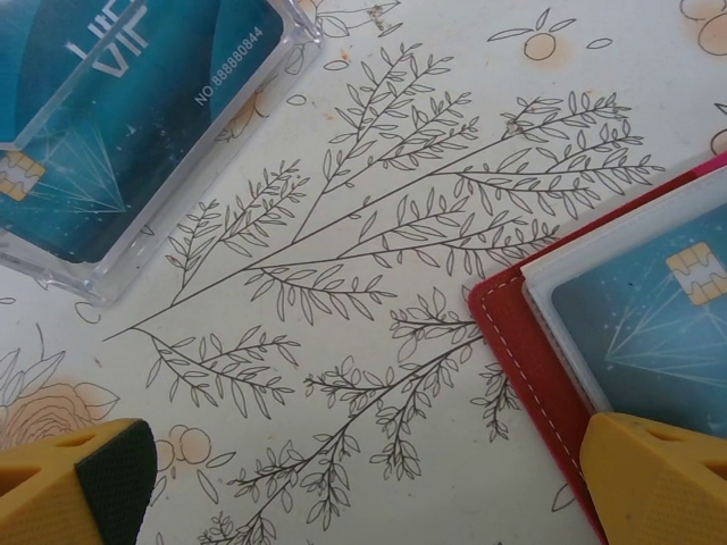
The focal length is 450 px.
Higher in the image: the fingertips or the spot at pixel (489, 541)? the fingertips
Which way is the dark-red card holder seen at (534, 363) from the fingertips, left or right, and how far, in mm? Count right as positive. 38
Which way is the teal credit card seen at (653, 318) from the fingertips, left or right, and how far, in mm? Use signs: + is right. 59
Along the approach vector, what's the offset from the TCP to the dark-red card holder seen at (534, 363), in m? 0.014
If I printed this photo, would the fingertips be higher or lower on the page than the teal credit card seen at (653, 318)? lower
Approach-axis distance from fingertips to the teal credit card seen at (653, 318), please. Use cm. 1.0
